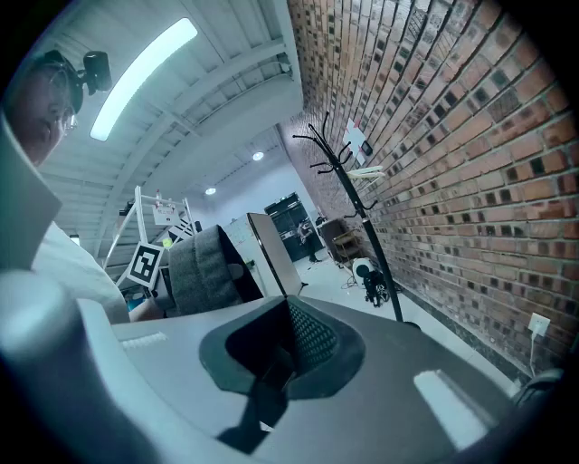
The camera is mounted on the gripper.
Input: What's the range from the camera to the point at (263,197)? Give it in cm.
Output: 547.1 cm
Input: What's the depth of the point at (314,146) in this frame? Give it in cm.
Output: 192.1 cm
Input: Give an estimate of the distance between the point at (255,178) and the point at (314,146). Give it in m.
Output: 4.195 m
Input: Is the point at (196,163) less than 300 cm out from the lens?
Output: yes
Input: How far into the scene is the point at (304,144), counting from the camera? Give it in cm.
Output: 240.2 cm
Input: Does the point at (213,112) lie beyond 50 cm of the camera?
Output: yes
